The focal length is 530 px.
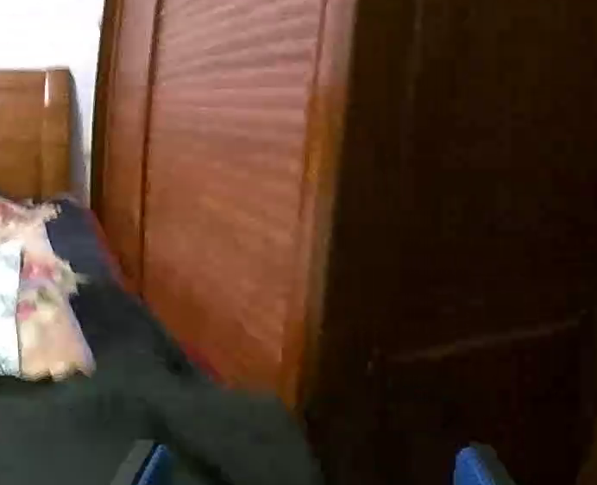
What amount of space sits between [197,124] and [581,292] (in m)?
0.74

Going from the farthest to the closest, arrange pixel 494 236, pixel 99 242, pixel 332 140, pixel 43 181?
pixel 43 181 > pixel 99 242 > pixel 494 236 > pixel 332 140

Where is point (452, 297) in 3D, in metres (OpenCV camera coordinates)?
(0.208, 0.071, 0.700)

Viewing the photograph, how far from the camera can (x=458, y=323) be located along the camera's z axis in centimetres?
72.1

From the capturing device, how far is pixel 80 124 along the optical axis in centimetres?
203.7

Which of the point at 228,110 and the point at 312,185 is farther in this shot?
the point at 228,110

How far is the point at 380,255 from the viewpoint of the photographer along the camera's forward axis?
0.61m

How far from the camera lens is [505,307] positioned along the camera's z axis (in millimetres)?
774

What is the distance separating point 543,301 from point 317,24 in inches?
22.88

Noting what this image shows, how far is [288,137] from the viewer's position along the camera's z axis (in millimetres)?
609

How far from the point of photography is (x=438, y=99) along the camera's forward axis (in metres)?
0.59

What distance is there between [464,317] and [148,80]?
811mm

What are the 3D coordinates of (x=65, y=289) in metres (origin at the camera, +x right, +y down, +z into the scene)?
(-0.454, 0.081, 0.969)

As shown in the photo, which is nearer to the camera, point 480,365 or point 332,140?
point 332,140

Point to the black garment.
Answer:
(15, 460)

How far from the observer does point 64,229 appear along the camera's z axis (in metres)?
1.47

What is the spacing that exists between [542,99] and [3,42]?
1.96 meters

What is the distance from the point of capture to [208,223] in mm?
829
